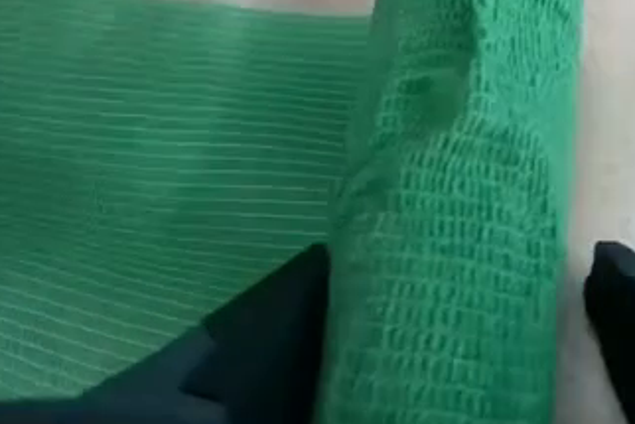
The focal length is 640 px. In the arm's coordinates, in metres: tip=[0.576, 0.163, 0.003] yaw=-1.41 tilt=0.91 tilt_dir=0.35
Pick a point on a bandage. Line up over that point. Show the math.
Bandage: at (446, 178)
Spot straight below the gripper: (471, 269)
Error right in the picture ≈ 0.000 m
Error up in the picture ≈ 0.005 m
Picture right, in the arm's axes = (cos(yaw), sin(yaw)) = (cos(-1.41), sin(-1.41)) = (0.160, -0.987)
Picture up, in the arm's axes = (-sin(yaw), cos(yaw)) = (0.987, 0.160)
Move = error right × picture right + error up × picture up = 0.000 × (0.160, -0.987) + 0.005 × (0.987, 0.160) = (0.005, 0.001) m
New position = tip + move = (0.576, 0.163) + (0.005, 0.001) = (0.581, 0.164) m
Length of the move = √(0.005² + 0.001²) = 0.005 m
Lined up before moving (within 0.02 m)? 0.005 < 0.02, so yes
